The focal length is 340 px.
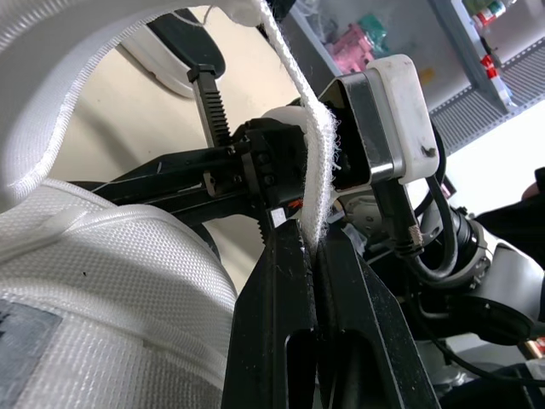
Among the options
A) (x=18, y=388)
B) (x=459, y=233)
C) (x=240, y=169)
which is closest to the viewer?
(x=18, y=388)

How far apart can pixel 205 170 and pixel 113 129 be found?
0.309 feet

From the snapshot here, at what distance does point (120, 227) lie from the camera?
0.098m

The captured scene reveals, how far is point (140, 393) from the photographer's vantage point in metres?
0.072

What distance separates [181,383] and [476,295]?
249mm

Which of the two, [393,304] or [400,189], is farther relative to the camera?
[400,189]

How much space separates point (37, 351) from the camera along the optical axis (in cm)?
6.5

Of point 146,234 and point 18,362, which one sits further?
point 146,234

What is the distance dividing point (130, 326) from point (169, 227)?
1.57 inches

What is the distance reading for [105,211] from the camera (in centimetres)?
9.7

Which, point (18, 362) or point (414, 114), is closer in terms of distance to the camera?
point (18, 362)

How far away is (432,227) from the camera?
0.237 metres

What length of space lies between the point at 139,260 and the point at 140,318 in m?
0.017

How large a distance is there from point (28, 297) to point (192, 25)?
0.928 ft

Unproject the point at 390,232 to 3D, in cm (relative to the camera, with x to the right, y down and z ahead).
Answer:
(4.7, 1.1, 13.4)

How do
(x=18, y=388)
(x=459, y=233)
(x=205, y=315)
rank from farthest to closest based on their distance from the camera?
(x=459, y=233) → (x=205, y=315) → (x=18, y=388)

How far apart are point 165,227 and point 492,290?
0.830 ft

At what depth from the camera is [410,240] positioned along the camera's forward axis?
12.9cm

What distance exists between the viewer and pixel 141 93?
0.772 ft

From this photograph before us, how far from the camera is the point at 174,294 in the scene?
96mm

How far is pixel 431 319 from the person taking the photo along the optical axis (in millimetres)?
285

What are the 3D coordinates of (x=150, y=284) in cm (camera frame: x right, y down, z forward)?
(-3.4, 2.2, 9.2)

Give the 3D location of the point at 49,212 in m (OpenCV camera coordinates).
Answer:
(-0.055, 0.002, 0.081)
